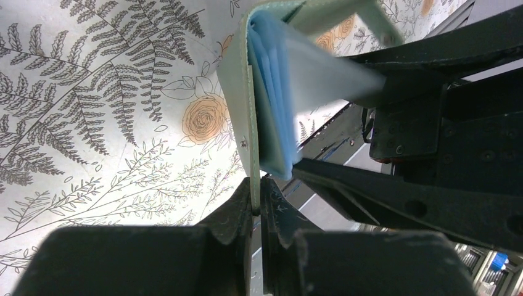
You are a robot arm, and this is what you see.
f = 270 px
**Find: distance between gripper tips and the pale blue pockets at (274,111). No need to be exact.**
6 cm

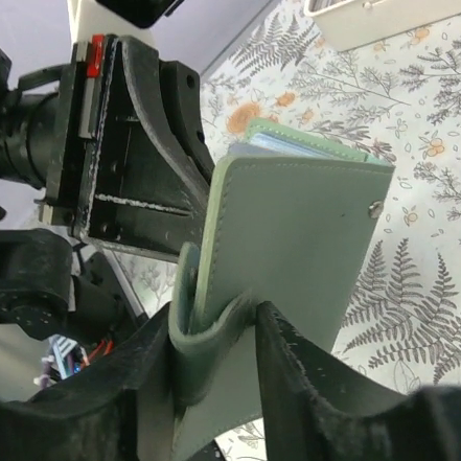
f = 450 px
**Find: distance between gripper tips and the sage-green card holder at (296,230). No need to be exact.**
4 cm

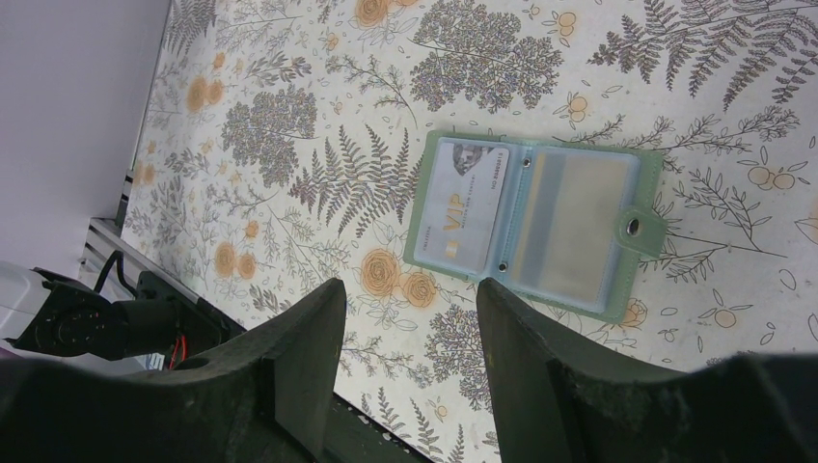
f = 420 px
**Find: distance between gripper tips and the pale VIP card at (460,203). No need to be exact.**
16 cm

